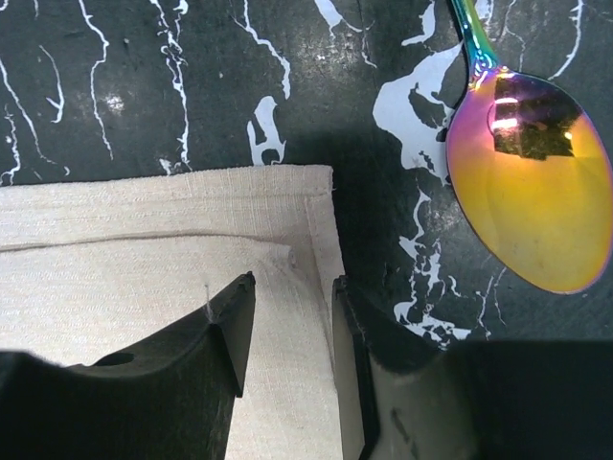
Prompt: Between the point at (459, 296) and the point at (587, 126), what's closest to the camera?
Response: The point at (587, 126) is nearer.

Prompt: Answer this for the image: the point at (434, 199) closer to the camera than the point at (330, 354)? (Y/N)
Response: Y

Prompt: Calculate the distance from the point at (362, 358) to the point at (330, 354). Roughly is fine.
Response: 11 cm or so.

